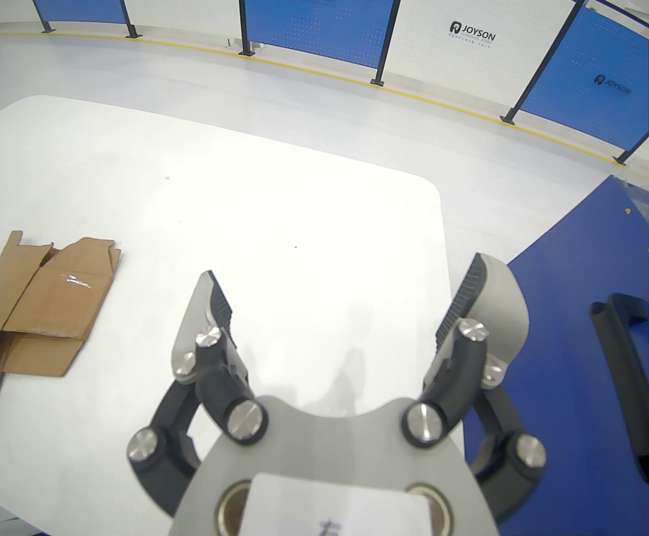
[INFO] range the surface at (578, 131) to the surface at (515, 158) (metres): 0.9
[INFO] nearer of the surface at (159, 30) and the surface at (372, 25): surface at (372, 25)
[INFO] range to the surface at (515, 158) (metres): 2.1
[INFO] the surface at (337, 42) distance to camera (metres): 2.3
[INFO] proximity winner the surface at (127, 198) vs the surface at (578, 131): surface at (127, 198)
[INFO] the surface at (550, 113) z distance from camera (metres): 2.2
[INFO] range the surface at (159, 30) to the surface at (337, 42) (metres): 2.3
